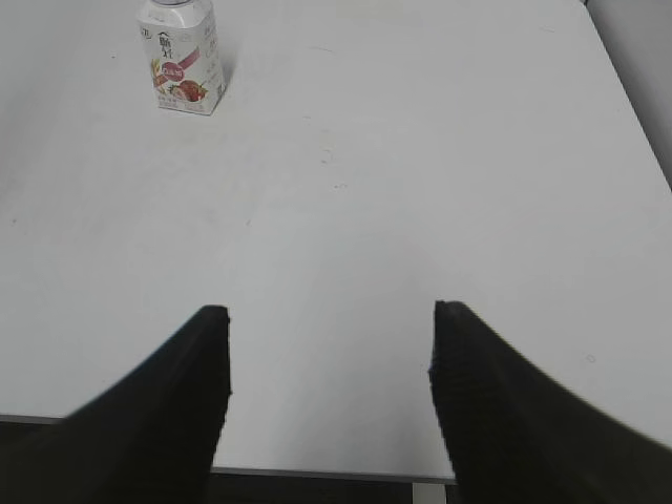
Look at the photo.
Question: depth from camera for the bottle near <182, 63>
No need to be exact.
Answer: 45 cm

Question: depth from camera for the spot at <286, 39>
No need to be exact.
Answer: 59 cm

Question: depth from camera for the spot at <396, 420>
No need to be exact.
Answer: 34 cm

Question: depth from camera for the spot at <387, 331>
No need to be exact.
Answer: 38 cm

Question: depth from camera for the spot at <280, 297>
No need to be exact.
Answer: 39 cm

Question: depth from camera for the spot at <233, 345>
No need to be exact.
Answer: 37 cm

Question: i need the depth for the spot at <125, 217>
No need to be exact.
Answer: 43 cm

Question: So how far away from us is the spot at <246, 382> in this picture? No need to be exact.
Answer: 35 cm

